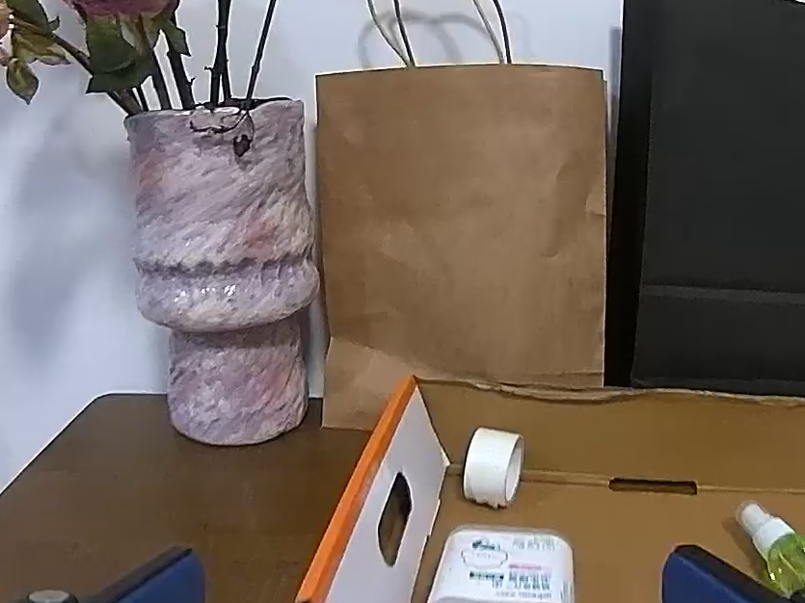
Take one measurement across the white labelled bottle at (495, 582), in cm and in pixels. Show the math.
Physical size ≈ 6.2 cm
Opposite edges: (434, 579), (574, 588)
Size in the image = sqrt((574 - 434)^2 + (588 - 579)^2) = 140 px
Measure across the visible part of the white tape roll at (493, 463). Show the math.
Physical size ≈ 4.7 cm
Opposite edges: (485, 506), (499, 429)
Size in the image = sqrt((499 - 485)^2 + (506 - 429)^2) = 78 px
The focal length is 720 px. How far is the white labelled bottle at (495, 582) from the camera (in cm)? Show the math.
Distance from the camera = focal length * physical size / size in the image = 720 * 6.2 / 140 = 31.9 cm
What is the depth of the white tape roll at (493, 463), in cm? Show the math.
Distance from the camera = focal length * physical size / size in the image = 720 * 4.7 / 78 = 43.4 cm
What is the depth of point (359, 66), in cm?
51.4
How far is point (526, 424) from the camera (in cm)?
45.7
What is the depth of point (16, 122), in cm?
53.7
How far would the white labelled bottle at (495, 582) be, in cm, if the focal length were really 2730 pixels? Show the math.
Distance from the camera = focal length * physical size / size in the image = 2730 * 6.2 / 140 = 120.9 cm
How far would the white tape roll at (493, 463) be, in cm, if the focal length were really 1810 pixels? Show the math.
Distance from the camera = focal length * physical size / size in the image = 1810 * 4.7 / 78 = 109.1 cm
